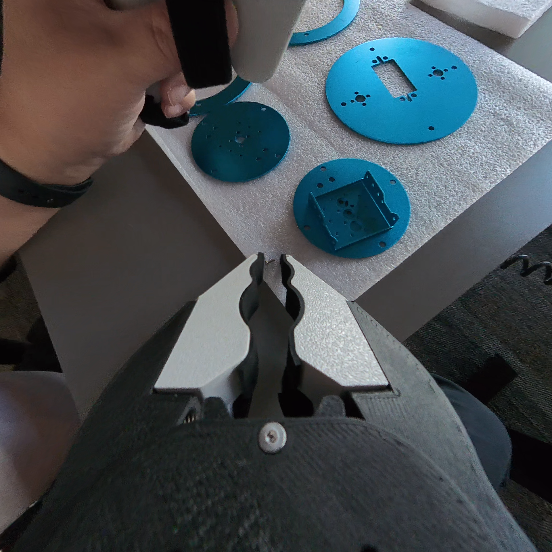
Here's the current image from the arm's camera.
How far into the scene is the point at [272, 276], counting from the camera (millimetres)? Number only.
154
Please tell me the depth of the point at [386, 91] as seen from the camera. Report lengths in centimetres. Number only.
19.2
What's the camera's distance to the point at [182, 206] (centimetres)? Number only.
17.7
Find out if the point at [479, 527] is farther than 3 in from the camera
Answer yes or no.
No
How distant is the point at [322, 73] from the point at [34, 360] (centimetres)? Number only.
45.6
